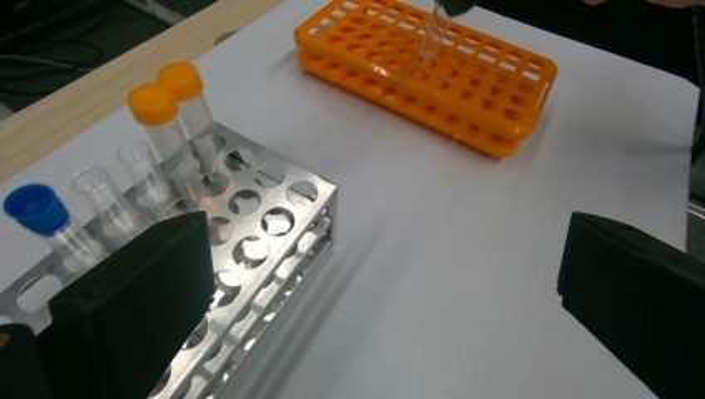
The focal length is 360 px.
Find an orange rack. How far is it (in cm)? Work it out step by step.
Location: (464, 78)
Edge pixels: (306, 20), (538, 115)
Span in the image = sqrt((538 - 306)^2 + (115 - 20)^2) = 251 px
True span ≈ 24.1 cm
Distance from the camera = focal length * true span / span in the image = 360 * 24.1 / 251 = 34.6 cm
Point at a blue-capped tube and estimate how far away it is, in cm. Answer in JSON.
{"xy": [39, 206], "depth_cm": 13.9}
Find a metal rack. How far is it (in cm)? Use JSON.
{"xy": [275, 225], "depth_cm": 20.4}
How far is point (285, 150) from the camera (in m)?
0.330
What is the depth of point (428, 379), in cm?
23.1
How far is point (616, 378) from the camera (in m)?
0.241
